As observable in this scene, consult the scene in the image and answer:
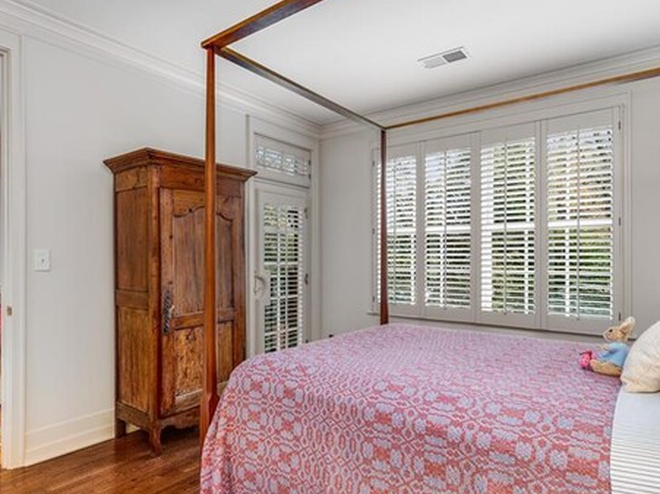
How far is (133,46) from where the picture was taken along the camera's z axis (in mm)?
3037

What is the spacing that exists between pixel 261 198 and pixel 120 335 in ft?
5.52

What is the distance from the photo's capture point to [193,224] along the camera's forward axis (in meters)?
3.00

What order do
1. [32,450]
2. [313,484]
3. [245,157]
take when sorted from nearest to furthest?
[313,484]
[32,450]
[245,157]

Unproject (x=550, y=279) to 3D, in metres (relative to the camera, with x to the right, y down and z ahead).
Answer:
(1.65, 0.25, 3.29)

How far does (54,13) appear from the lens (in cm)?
263

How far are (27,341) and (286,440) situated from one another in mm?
1901

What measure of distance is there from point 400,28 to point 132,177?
1.95 metres

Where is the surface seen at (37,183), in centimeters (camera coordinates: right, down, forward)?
(-175, -38, 267)

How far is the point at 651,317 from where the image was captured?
2.95 m

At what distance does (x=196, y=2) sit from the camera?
8.22 feet

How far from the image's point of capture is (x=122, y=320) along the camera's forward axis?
9.84 ft

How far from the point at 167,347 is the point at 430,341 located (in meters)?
1.63

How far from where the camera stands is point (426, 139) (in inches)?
156

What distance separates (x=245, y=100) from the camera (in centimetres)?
390

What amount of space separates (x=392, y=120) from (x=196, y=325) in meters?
2.63

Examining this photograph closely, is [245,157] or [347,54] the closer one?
[347,54]

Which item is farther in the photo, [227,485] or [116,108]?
[116,108]

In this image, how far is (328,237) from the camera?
463 centimetres

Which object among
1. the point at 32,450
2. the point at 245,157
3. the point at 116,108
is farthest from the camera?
the point at 245,157

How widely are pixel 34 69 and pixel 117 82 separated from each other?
0.52 metres

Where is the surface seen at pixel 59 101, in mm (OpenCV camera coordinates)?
(-1678, -902, 2776)

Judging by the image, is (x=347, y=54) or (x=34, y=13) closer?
(x=34, y=13)
